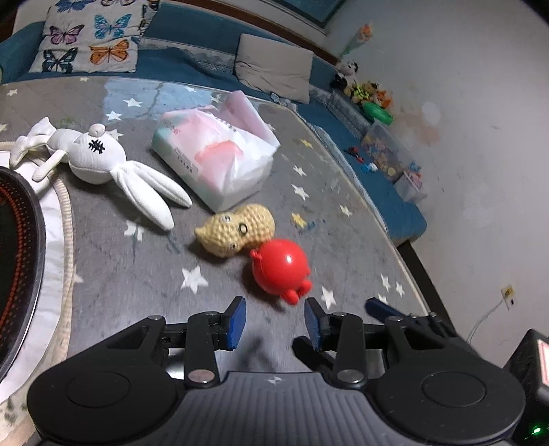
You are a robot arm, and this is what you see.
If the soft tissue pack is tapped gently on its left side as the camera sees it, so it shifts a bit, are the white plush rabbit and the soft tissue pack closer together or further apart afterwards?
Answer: Further apart.
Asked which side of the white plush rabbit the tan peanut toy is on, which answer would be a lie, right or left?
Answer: Left.
